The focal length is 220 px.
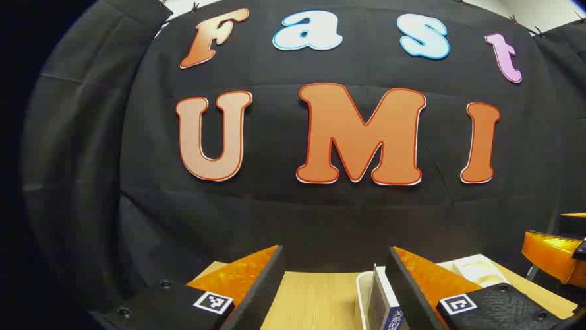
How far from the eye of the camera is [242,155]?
2.223ft

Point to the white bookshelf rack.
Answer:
[364, 294]

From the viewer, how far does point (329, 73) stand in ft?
1.905

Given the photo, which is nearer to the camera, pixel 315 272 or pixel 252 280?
pixel 252 280

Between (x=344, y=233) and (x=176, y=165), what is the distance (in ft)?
2.245

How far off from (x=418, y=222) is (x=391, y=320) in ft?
1.439

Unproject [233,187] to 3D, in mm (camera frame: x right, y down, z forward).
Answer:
(-207, 84, 699)

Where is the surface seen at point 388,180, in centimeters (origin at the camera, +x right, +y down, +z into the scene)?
(28.6, 5.4, 58.5)

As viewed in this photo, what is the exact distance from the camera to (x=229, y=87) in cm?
65.9

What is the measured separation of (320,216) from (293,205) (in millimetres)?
92

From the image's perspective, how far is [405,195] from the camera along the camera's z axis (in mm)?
589

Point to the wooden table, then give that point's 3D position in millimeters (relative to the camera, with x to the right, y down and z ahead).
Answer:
[321,314], at (52, 463, 437)

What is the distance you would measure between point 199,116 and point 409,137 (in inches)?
28.16

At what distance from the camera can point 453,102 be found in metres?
0.485

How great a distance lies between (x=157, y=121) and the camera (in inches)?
29.63

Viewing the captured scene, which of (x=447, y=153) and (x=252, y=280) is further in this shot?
(x=447, y=153)

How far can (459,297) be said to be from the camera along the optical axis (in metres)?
0.050

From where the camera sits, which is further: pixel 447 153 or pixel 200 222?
pixel 200 222

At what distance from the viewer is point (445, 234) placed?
552 millimetres
